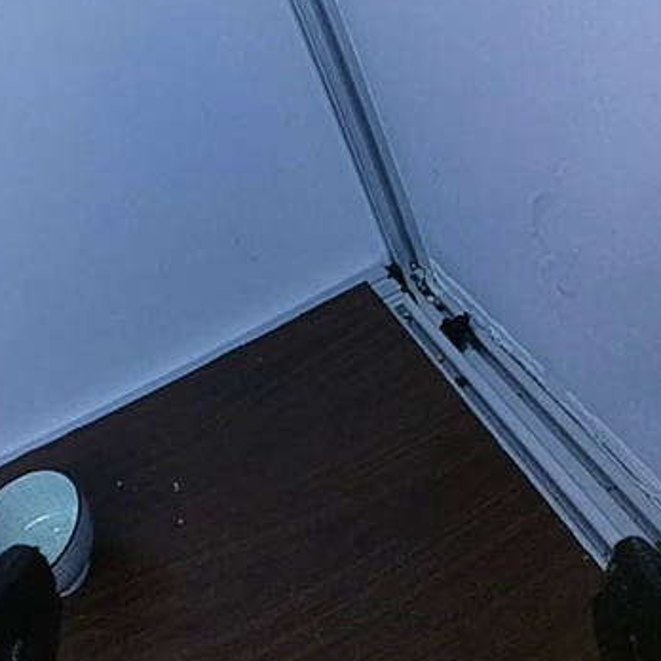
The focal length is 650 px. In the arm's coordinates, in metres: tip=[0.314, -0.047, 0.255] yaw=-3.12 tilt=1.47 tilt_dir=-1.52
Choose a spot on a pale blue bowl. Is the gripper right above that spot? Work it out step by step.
Pale blue bowl: pixel (38, 509)
Going straight down, the gripper lands: below the picture
Error right in the picture ≈ -0.304 m
Error up in the picture ≈ 0.221 m
Picture right, in the arm's axes = (cos(yaw), sin(yaw)) = (cos(-3.12), sin(-3.12)) = (-1.000, -0.022)
Picture up, in the arm's axes = (-sin(yaw), cos(yaw)) = (0.022, -1.000)
Move = error right × picture right + error up × picture up = -0.304 × (-1.000, -0.022) + 0.221 × (0.022, -1.000) = (0.309, -0.214) m
New position = tip + move = (0.314, -0.047) + (0.309, -0.214) = (0.623, -0.261) m
Distance to move = √(0.309² + (-0.214)²) = 0.376 m
Lined up (within 0.02 m)? 0.376 ≥ 0.02, so no
